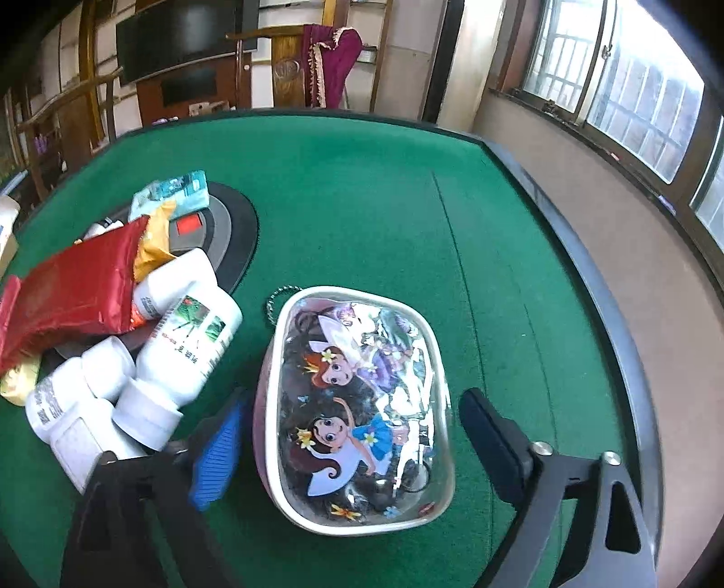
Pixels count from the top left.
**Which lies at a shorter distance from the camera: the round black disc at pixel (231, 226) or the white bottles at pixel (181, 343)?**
white bottles

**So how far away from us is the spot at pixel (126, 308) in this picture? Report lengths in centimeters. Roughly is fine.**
11

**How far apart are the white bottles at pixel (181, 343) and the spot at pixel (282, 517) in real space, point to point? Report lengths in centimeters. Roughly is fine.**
9

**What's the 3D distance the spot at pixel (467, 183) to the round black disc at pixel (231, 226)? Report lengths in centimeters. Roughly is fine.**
28

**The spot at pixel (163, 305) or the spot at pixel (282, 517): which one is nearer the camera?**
spot at pixel (282, 517)

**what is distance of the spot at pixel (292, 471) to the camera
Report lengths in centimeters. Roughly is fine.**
8

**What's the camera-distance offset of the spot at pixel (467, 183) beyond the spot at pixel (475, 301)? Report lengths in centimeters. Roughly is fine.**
12

